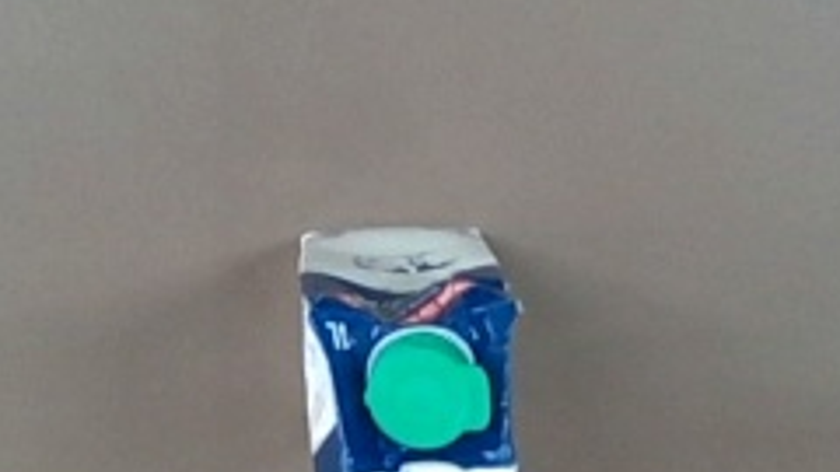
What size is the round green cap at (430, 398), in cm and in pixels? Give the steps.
Real size ≈ 3.4 cm
Edges: (400, 334), (450, 442)
Size in the image = sqrt((450 - 400)^2 + (442 - 334)^2) = 119 px
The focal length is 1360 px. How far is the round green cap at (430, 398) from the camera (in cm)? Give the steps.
Depth = focal length * real size / size in the image = 1360 * 3.4 / 119 = 38.9 cm
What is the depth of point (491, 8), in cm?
55.1
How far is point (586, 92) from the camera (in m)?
0.56
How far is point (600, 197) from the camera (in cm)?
56.8
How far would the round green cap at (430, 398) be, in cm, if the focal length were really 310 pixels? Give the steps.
Depth = focal length * real size / size in the image = 310 * 3.4 / 119 = 8.9 cm
